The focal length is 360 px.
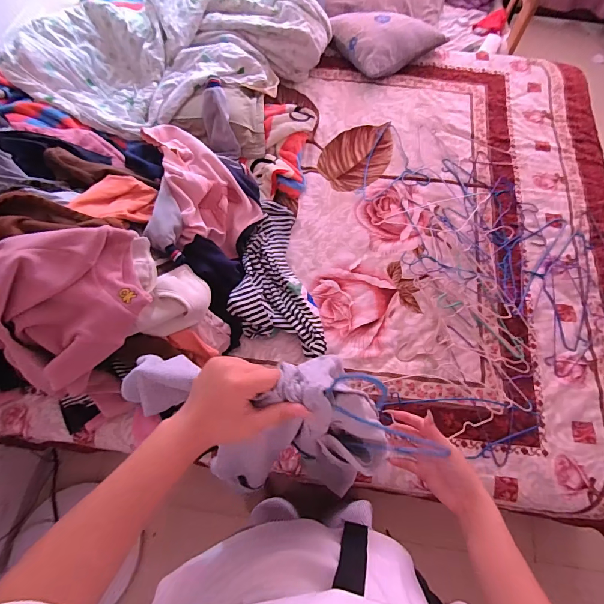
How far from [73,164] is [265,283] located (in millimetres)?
571

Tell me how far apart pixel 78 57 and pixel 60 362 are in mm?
1199

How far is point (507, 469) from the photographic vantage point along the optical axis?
0.890m

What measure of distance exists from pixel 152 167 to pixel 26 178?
0.292 metres

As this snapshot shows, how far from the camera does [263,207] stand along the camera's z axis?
114.8 centimetres

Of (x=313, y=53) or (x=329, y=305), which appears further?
(x=313, y=53)

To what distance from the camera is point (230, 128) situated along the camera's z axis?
3.923ft

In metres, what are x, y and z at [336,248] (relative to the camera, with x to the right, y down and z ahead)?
(0.114, -0.173, 1.153)

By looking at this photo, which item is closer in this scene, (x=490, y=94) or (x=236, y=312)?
(x=236, y=312)

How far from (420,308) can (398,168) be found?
0.557m

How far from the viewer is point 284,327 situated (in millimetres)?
1007

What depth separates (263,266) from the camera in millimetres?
1079

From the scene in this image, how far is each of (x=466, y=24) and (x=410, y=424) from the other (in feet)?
6.942

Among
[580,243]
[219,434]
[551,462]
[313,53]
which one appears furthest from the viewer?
[313,53]

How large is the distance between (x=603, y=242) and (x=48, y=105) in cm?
190.6

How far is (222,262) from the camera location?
986 mm

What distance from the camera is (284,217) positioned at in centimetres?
118.2

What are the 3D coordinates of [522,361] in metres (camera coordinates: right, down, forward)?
(0.638, 0.171, 1.006)

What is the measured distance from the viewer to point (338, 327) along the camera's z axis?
103.8 centimetres

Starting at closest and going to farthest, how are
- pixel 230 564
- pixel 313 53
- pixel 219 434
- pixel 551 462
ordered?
pixel 219 434
pixel 230 564
pixel 551 462
pixel 313 53

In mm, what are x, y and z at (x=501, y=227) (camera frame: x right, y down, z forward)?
(672, -251, 1174)

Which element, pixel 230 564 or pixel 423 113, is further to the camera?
pixel 423 113

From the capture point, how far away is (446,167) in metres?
1.301
